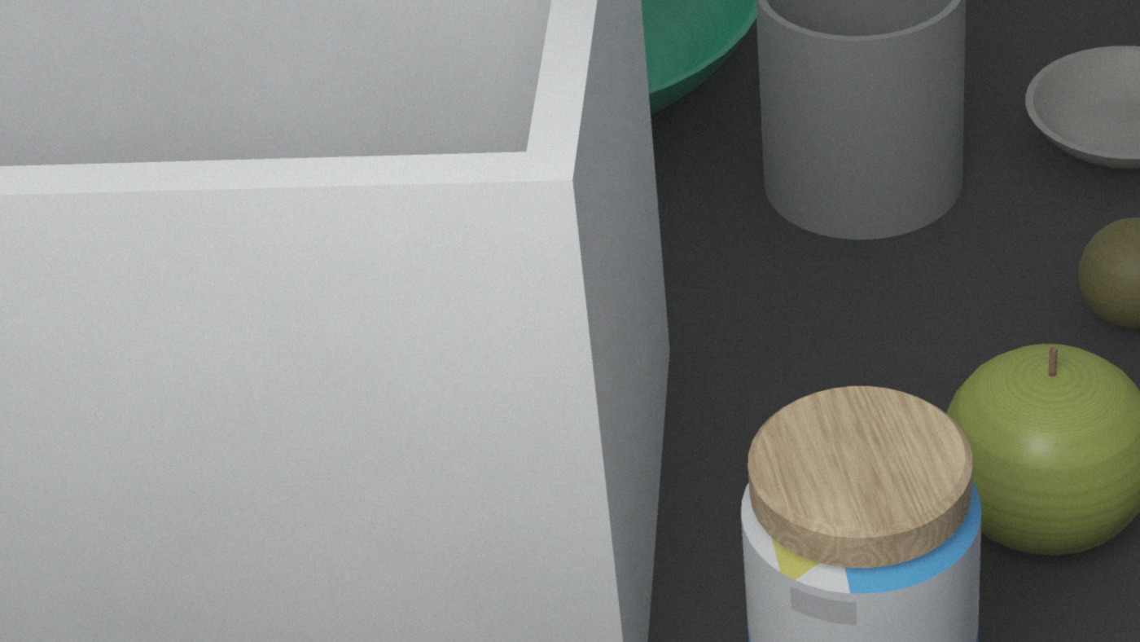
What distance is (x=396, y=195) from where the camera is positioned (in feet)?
1.880

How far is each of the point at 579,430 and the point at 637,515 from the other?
107 millimetres

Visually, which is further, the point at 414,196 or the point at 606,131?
the point at 606,131

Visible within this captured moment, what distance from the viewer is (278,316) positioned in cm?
60.0

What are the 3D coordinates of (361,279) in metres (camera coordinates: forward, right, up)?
(0.590, -0.053, 0.011)

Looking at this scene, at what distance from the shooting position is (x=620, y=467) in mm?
668

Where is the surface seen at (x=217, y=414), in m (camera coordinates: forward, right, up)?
(0.624, -0.094, -0.025)

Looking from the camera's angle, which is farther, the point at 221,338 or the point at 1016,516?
the point at 1016,516

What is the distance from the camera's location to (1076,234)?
88.9 centimetres

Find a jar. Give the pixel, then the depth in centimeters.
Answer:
(861,522), 61.2 centimeters

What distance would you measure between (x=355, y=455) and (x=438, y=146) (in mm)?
190

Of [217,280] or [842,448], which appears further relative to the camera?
[842,448]

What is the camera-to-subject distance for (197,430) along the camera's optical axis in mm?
628

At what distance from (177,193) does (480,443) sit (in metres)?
0.107

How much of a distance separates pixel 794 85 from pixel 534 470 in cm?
28.7

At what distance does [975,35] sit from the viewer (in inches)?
39.46

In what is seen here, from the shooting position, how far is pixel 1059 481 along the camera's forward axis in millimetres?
719

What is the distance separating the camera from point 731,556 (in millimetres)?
772
